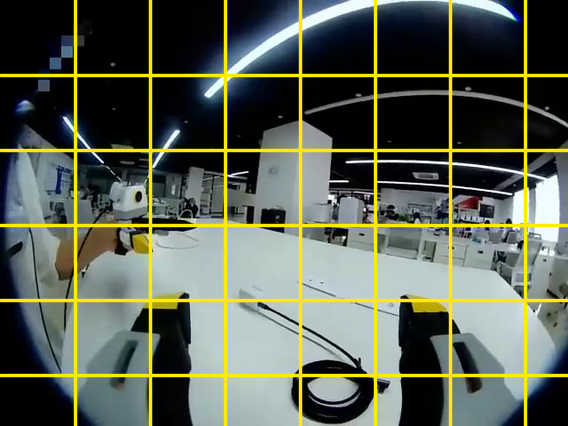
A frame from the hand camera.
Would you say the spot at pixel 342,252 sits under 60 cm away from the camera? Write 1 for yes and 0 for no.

0

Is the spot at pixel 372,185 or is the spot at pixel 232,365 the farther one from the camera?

the spot at pixel 372,185

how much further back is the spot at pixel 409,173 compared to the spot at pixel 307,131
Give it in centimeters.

169.5 cm

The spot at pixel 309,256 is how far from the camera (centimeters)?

80.0 cm

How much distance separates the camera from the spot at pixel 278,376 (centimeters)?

16.6 cm

